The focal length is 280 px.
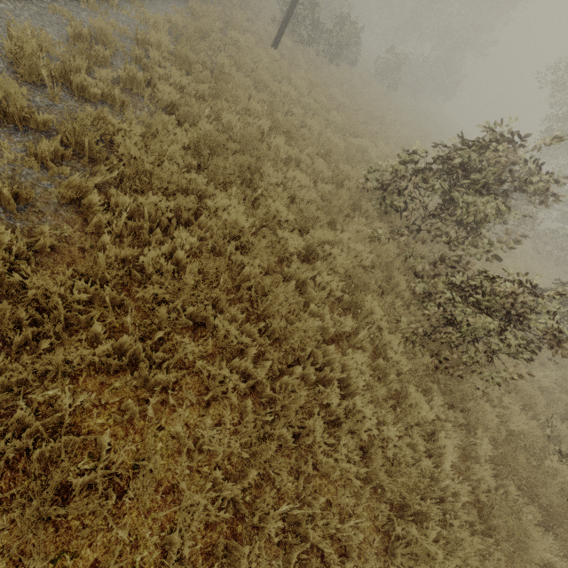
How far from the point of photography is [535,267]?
13.5 metres

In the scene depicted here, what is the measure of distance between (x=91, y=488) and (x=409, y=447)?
12.2ft

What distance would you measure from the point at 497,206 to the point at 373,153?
599 cm

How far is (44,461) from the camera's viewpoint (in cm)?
234

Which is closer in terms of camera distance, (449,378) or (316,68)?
(449,378)

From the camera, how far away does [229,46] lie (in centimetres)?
998

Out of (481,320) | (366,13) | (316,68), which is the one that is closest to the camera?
(481,320)

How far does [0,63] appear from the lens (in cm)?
443

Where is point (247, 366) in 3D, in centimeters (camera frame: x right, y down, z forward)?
(-45, 101, 346)

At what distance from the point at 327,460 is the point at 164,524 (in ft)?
5.33

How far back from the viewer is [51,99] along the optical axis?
450 cm

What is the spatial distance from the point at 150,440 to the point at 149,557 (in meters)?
0.89

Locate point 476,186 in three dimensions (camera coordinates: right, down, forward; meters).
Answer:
(4.05, -2.05, 5.99)

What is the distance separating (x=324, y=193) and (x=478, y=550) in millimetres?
7041

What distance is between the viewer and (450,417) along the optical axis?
4926 millimetres

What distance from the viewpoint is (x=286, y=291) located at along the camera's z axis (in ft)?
14.6

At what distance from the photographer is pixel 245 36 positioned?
37.3ft

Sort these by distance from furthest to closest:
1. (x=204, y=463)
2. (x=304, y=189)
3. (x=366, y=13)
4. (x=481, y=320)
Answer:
1. (x=366, y=13)
2. (x=304, y=189)
3. (x=481, y=320)
4. (x=204, y=463)

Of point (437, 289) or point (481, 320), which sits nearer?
point (481, 320)

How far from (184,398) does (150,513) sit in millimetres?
1010

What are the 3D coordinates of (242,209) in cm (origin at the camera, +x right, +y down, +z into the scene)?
(-68, -123, 468)

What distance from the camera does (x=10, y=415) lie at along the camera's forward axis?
7.99 ft

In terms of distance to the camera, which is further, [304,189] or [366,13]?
[366,13]
